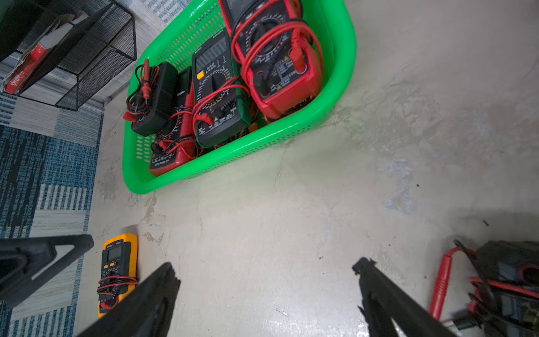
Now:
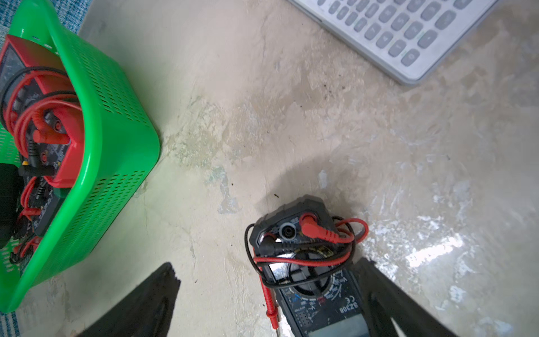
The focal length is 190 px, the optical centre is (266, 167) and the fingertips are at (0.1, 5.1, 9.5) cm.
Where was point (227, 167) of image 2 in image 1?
[418, 165]
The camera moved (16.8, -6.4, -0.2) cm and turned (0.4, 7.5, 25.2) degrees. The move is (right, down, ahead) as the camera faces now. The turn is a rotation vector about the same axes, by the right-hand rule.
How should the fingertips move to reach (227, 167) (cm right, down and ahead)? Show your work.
Same point in image 1: (418, 165)
Lens distortion: small
Corrected for the turn = (418, 165) rotated by (-0.4, -7.5, -25.2) degrees = (368, 112)
Shift in x = 368 − 227 = 141 px
Pixels from centre = 368 − 266 = 102 px
Depth = (focal length × move right − pixels from centre × move ahead) / shift = (190 × 16.8 − 102 × (-0.2)) / 141 = (3192 − (-20.4)) / 141 = 3212.4 / 141 = 22.8 cm
Right of the camera = (x − centre x) × depth / focal length = (227 − 266) × 22.8 / 190 = -4.7 cm
Down from the camera = (y − centre y) × depth / focal length = (167 − 167) × 22.8 / 190 = 0.0 cm
From the fingertips = (right, down, depth) − fingertips = (-4.7, 0.0, 22.8) − (0.1, 5.1, 9.5) = (-4.8, -5.1, 13.3) cm
Between the fingers? no
